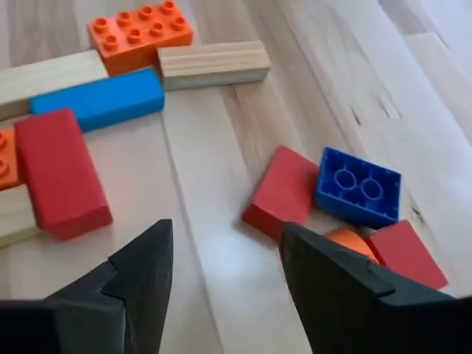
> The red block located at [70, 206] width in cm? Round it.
3 cm
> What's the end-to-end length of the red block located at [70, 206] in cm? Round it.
6 cm
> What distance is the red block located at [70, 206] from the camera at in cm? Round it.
15 cm
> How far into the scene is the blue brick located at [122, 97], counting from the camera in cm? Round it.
19 cm
